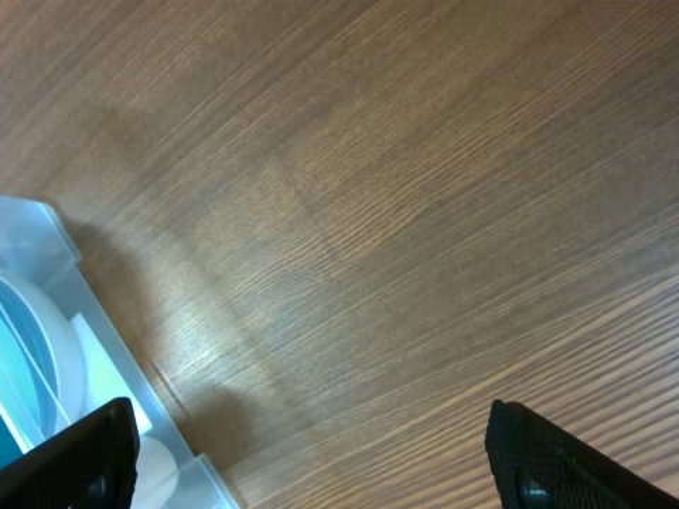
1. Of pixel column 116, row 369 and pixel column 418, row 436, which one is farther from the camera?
pixel column 116, row 369
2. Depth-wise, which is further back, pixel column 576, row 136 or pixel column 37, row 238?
pixel column 37, row 238
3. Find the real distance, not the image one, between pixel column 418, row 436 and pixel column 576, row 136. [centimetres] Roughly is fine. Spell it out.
twenty-three centimetres
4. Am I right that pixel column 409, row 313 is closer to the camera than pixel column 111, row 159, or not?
yep
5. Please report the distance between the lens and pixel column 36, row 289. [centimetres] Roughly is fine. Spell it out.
thirty-eight centimetres
